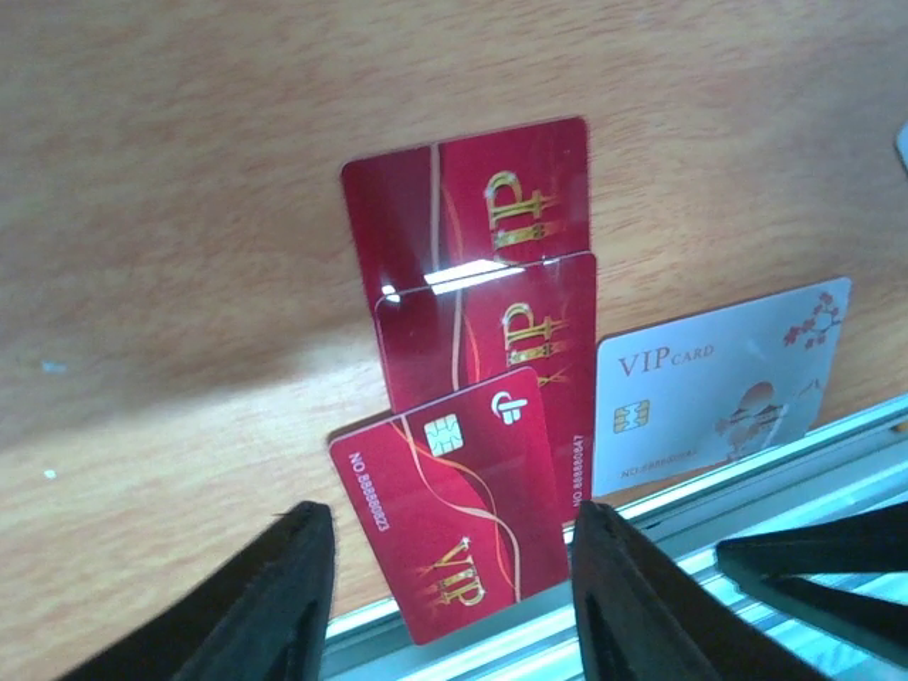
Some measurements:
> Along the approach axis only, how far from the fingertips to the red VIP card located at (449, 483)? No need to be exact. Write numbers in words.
four centimetres
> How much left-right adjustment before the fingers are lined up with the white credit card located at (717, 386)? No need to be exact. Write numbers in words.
right eight centimetres
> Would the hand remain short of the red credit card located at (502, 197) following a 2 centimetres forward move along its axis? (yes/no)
yes
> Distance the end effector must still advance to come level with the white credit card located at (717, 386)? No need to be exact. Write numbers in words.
seven centimetres
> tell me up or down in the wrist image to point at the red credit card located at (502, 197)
up
